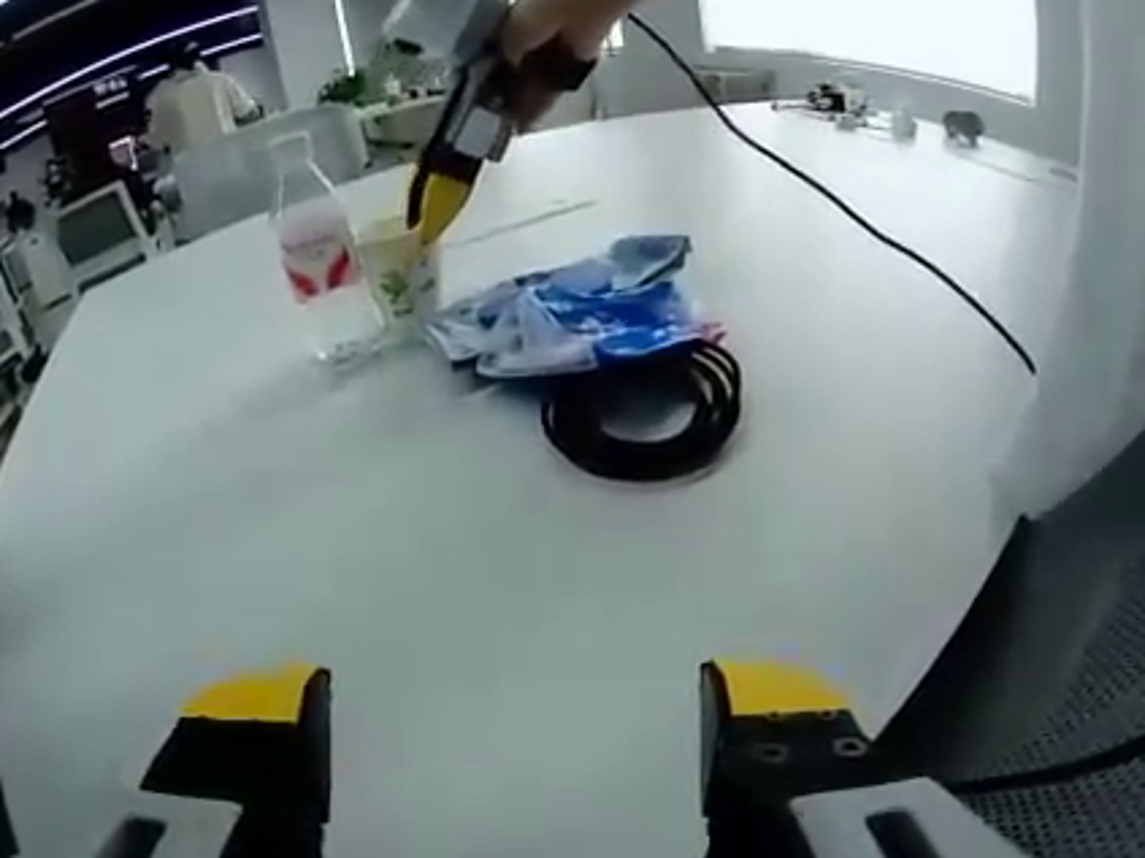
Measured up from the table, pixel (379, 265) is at 6 cm.
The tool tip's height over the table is 9 cm.
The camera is 20 cm above the table.
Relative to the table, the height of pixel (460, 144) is 14 cm.
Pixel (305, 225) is 11 cm above the table.
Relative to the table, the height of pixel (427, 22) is 23 cm.
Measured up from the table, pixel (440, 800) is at 0 cm.
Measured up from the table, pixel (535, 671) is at 0 cm.
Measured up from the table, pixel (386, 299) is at 3 cm.
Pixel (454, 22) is 23 cm above the table.
